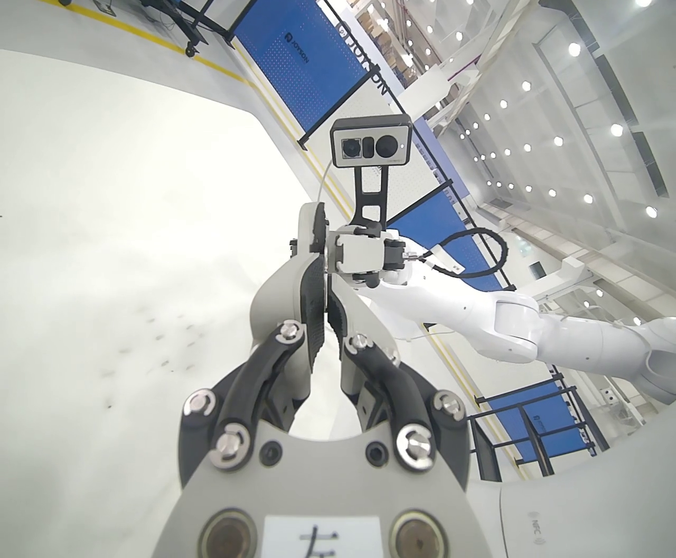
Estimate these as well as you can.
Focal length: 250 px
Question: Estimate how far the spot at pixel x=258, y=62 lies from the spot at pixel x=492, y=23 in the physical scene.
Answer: 14 feet.

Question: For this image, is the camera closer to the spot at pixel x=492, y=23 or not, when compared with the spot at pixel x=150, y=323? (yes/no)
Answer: No.

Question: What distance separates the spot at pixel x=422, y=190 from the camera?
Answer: 9 feet.

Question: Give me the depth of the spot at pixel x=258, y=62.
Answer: 9 feet.

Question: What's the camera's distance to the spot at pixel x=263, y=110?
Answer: 9 feet.

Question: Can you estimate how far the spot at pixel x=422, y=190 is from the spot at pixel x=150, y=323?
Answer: 10 feet.

